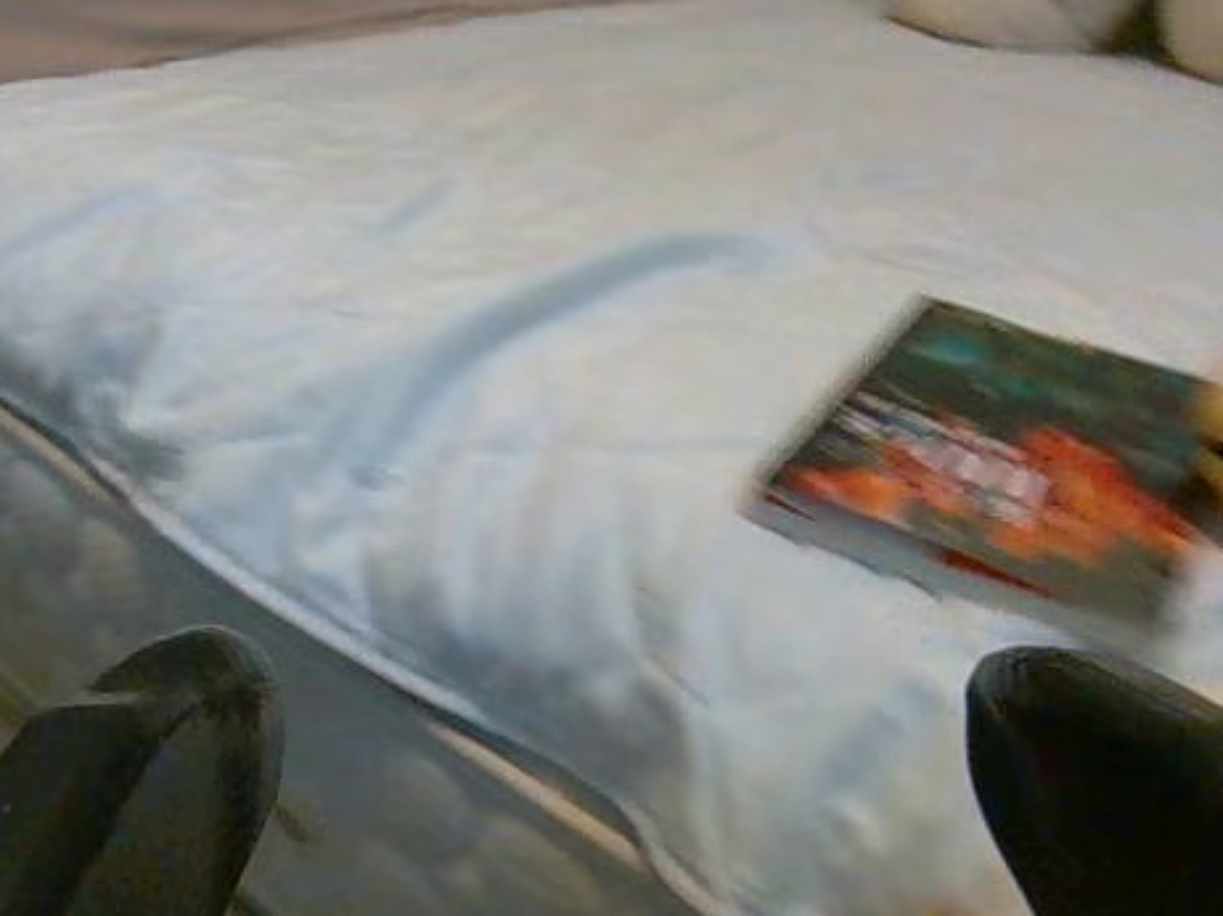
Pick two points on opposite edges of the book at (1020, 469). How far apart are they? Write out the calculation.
True size ≈ 13.6 cm
Opposite edges: (822, 410), (1190, 520)
Size in pixels = √((1190 − 822)² + (520 − 410)²) = 384 px
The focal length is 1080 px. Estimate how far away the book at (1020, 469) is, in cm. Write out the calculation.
Depth = focal length × true size / size in pixels = 1080 × 13.6 / 384 = 38.2 cm
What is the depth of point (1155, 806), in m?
0.075
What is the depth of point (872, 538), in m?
0.370
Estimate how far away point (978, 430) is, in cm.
42.0
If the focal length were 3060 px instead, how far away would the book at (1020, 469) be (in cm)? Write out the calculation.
Depth = focal length × true size / size in pixels = 3060 × 13.6 / 384 = 108.4 cm
